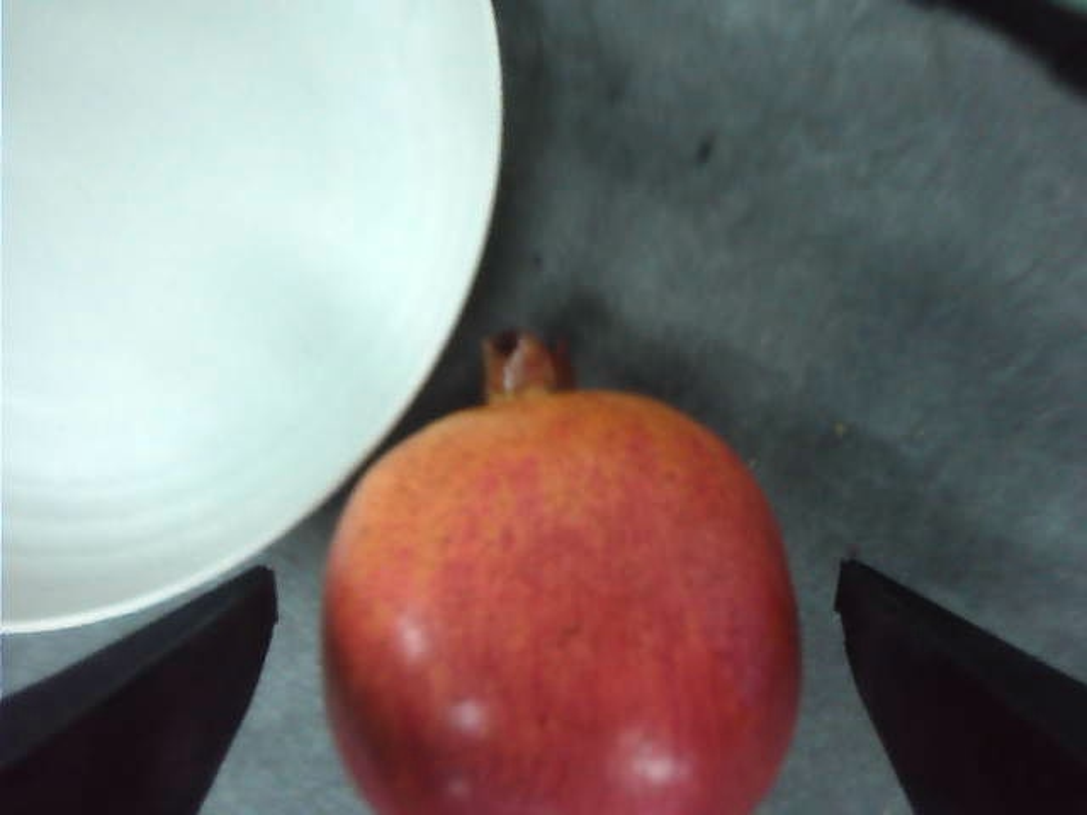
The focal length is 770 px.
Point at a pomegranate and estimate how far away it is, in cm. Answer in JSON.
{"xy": [561, 610], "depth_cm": 9.6}
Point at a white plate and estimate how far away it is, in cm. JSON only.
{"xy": [250, 182], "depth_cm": 17.3}
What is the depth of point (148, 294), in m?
0.174
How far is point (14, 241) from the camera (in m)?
0.177
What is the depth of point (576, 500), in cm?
10.2
